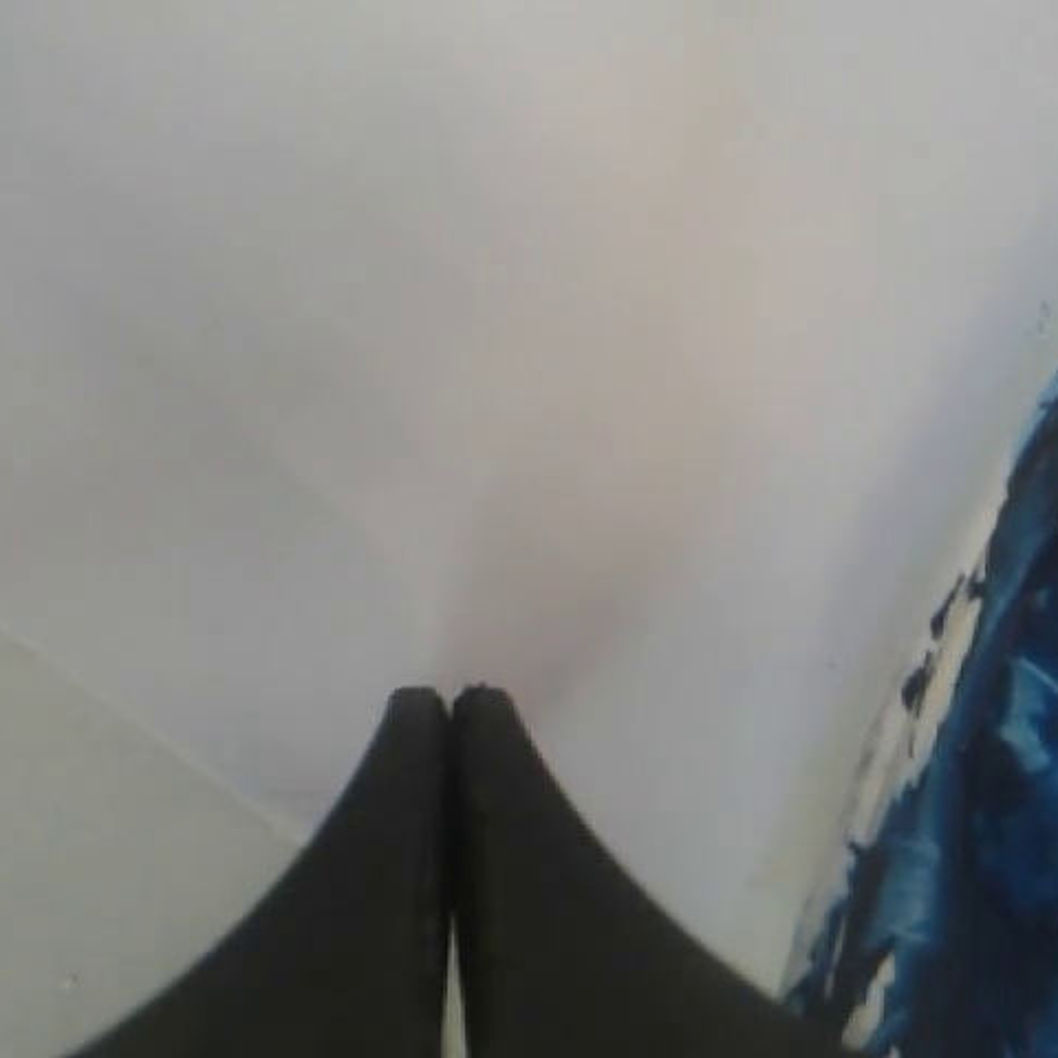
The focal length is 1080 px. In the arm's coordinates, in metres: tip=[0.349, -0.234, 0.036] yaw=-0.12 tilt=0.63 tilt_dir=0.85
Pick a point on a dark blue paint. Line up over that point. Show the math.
Dark blue paint: at (997, 882)
Going straight down, the gripper lands at: (406, 757)
Error right in the image ≈ 0.089 m
Error up in the image ≈ -0.019 m
Image right, in the arm's axes = (cos(yaw), sin(yaw)) = (cos(-0.12), sin(-0.12)) = (0.993, -0.120)
Image up, in the arm's axes = (-sin(yaw), cos(yaw)) = (0.120, 0.993)
Move = error right × image right + error up × image up = 0.089 × (0.993, -0.120) + (-0.019) × (0.120, 0.993) = (0.086, -0.030) m
Target = tip + move = (0.349, -0.234) + (0.086, -0.030) = (0.435, -0.264) m
Distance to move = √(0.086² + (-0.030)²) = 0.091 m
Already lined up (within 0.02 m)? 0.091 ≥ 0.02, so no
